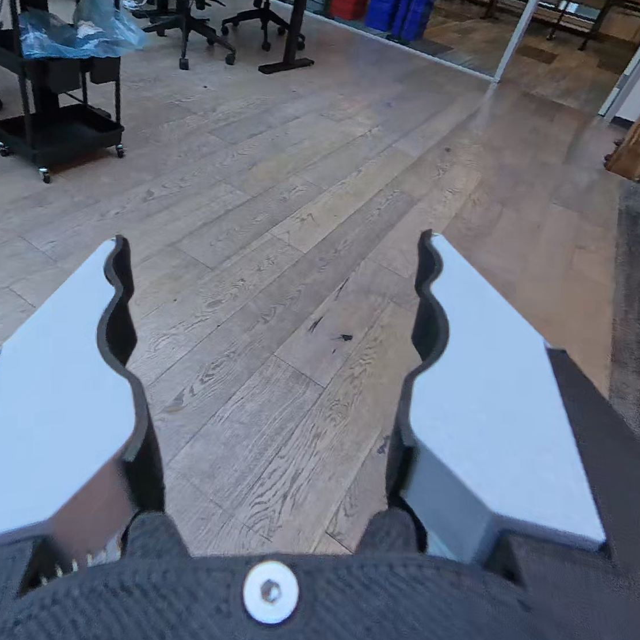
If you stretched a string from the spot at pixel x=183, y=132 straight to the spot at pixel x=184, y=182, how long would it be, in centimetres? About 44.0 cm, straight-line.
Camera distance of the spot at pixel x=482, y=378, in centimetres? I'd say 8.6 cm.
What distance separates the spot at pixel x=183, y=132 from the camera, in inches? Estimated at 78.6 in.
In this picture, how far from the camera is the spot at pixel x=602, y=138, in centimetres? 351.4 cm from the camera.
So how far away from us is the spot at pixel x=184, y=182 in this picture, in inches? 67.6 in or so.
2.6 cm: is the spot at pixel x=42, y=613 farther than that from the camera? yep
